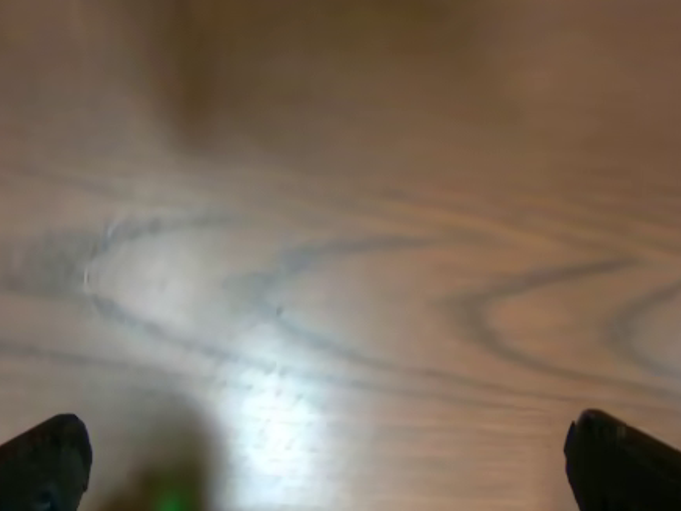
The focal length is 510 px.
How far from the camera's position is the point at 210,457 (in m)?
0.266

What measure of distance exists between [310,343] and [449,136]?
0.411ft

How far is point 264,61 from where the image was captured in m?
0.226

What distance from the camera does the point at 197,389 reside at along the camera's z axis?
255 millimetres

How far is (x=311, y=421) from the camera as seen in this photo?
0.895ft

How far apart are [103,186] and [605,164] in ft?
0.830

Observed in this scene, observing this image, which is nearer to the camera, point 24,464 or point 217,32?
point 24,464

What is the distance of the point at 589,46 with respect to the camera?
25.6 centimetres

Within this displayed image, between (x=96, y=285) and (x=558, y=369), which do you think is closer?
(x=96, y=285)

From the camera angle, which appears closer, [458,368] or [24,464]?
[24,464]

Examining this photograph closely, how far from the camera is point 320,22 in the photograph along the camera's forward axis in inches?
8.94

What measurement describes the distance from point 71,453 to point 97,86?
6.89 inches

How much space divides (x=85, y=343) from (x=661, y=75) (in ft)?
1.057

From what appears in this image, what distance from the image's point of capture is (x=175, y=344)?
24.8 cm

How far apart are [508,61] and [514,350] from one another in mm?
155

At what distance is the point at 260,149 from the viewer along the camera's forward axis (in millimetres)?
234

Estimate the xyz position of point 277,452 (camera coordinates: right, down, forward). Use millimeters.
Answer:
(-35, 107, 273)

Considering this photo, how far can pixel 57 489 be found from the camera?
8.3 cm

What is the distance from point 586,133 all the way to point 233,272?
19.5cm

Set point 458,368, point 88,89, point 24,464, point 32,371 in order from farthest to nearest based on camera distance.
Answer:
point 458,368 → point 32,371 → point 88,89 → point 24,464

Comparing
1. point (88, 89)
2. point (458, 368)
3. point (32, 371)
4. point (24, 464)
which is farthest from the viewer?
point (458, 368)

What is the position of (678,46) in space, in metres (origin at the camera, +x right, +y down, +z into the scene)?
(0.176, -0.109, 0.266)

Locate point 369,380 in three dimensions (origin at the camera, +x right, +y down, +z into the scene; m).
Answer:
(0.015, 0.068, 0.274)
